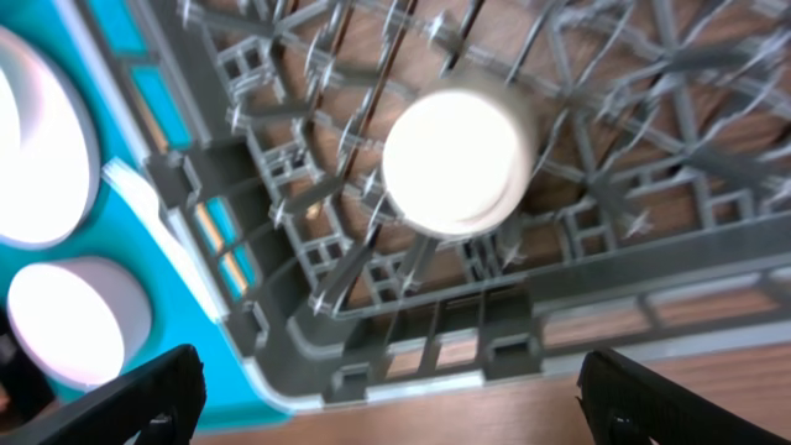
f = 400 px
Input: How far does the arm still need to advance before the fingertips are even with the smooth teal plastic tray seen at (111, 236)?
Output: about 24.9 cm
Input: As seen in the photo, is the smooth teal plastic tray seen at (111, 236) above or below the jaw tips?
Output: above
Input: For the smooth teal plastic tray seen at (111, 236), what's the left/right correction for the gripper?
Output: left: 25.7 cm
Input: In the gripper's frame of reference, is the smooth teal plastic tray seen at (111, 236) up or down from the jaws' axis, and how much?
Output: down: 9.2 cm
